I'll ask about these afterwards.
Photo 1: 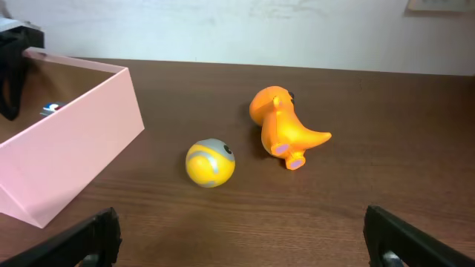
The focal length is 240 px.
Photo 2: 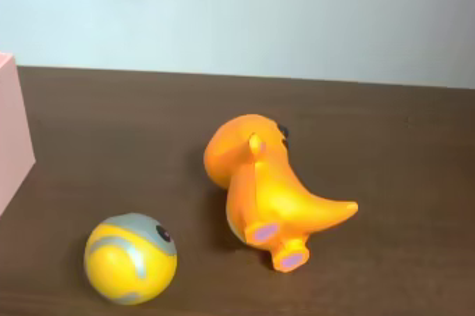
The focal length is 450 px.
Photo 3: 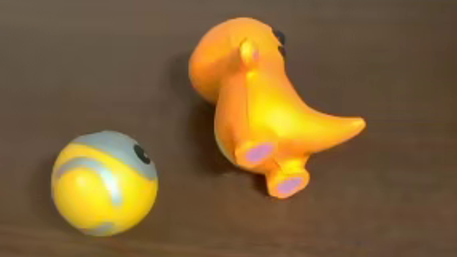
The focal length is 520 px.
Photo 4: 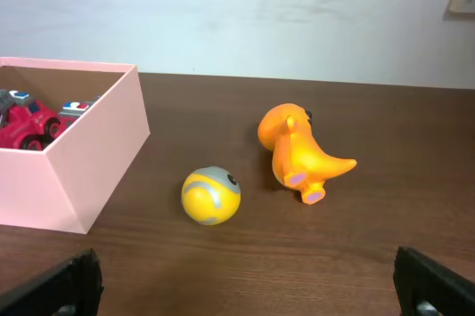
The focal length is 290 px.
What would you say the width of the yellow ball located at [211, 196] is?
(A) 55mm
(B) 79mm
A
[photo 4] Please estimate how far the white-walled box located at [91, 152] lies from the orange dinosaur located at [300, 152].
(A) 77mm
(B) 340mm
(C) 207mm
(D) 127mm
C
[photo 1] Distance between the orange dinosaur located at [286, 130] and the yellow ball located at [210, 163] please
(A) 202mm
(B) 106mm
B
